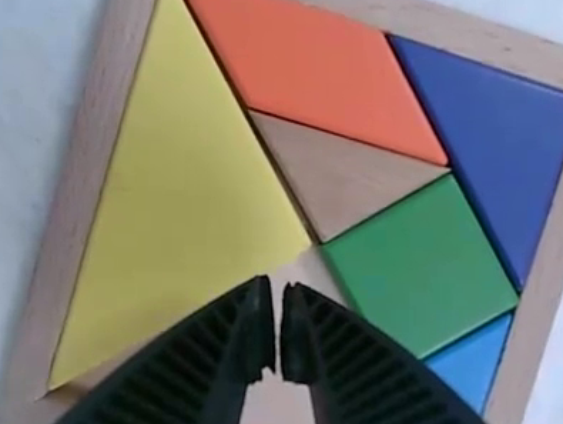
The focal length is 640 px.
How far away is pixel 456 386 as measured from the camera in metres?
0.155

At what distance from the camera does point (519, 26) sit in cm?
15.7

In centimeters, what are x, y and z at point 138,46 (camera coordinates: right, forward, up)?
(-3.4, 15.4, 3.9)

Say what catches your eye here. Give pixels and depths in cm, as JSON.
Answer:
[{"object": "green square", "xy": [422, 270], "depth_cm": 15.2}, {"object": "orange parallelogram", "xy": [307, 62], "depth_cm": 15.2}, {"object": "tan triangle", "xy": [349, 177], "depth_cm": 15.2}, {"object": "light blue triangle", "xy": [473, 363], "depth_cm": 15.4}, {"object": "yellow triangle", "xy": [178, 203], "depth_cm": 15.6}, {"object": "dark blue triangle", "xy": [491, 149], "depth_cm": 15.3}]

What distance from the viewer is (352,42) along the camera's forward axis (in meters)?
0.152

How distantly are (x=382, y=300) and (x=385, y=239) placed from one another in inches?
0.59

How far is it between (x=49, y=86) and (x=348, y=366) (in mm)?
103

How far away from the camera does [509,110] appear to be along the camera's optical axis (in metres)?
0.153

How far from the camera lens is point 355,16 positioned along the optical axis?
15.2 cm

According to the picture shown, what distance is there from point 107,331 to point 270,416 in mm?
45

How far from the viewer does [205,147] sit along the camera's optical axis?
0.155 m

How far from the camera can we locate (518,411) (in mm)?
155

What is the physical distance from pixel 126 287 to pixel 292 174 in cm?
4.8

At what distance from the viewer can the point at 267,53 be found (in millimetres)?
152

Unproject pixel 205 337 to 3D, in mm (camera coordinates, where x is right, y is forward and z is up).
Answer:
(-13, 113, -22)
